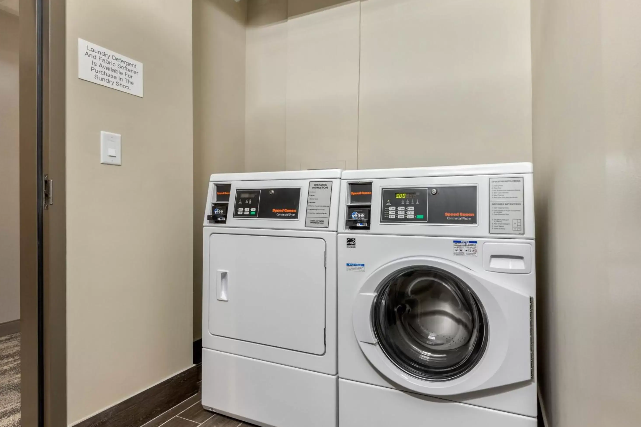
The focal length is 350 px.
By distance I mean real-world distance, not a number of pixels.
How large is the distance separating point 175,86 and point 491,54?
5.34 ft

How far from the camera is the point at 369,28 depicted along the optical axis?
2114mm

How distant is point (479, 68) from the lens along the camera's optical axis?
73.0 inches

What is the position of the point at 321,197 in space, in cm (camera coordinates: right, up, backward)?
(0, 6, -141)

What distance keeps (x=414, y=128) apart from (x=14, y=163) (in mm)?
3036

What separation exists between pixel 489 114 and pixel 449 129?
0.21 m

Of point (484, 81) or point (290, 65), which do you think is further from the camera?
point (290, 65)

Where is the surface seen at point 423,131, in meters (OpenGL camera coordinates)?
(0.59, 0.47, -1.99)

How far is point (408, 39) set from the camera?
2.02 m

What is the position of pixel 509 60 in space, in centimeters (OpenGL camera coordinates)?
(98, 79, -179)

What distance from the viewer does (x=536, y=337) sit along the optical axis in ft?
3.48

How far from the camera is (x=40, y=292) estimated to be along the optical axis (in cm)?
122

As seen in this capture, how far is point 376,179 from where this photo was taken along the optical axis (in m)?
1.34

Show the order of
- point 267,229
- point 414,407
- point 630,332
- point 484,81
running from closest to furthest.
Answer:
point 630,332
point 414,407
point 267,229
point 484,81

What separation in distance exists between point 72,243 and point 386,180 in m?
1.19

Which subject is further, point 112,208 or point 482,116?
point 482,116

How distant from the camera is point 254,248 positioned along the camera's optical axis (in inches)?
58.8

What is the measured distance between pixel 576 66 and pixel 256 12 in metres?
2.20

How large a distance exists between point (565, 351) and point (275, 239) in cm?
104

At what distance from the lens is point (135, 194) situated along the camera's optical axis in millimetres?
1487

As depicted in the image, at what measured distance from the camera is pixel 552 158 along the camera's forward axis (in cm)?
119

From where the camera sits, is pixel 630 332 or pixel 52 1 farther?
pixel 52 1

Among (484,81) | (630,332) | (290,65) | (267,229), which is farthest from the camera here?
(290,65)
